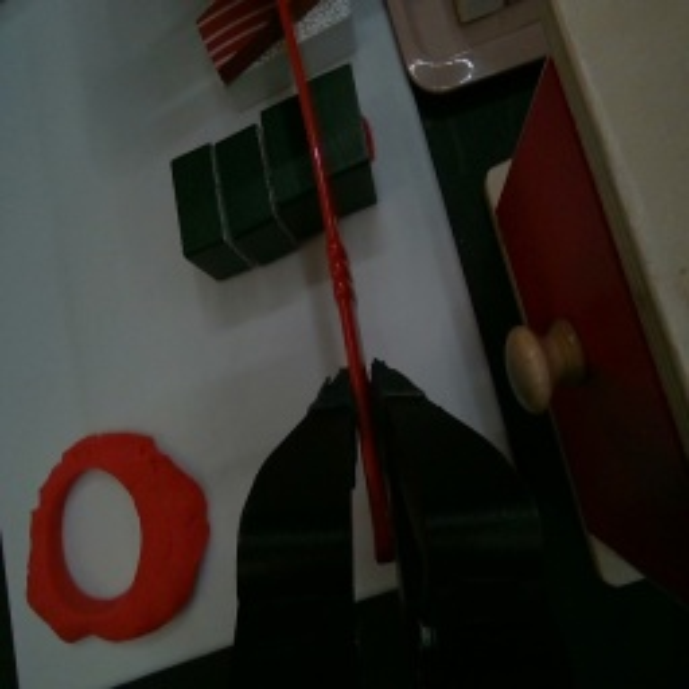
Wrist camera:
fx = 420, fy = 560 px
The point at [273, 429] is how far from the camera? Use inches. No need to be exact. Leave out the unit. 9
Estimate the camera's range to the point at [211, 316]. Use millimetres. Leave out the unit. 231
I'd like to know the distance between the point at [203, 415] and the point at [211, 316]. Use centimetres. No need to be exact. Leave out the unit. 4
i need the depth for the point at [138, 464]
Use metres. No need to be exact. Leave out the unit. 0.22
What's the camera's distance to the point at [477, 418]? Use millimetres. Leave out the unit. 202
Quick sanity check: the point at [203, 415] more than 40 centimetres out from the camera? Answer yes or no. No
